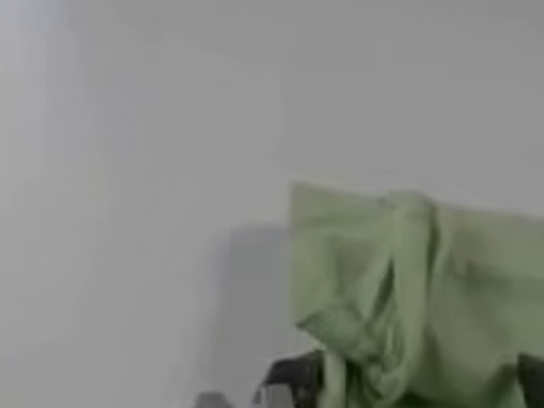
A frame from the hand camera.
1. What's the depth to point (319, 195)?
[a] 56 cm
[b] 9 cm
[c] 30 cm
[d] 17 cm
[c] 30 cm
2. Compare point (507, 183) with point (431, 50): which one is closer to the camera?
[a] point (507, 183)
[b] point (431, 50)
[a] point (507, 183)
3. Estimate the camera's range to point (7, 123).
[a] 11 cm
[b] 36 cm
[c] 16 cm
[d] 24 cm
[b] 36 cm
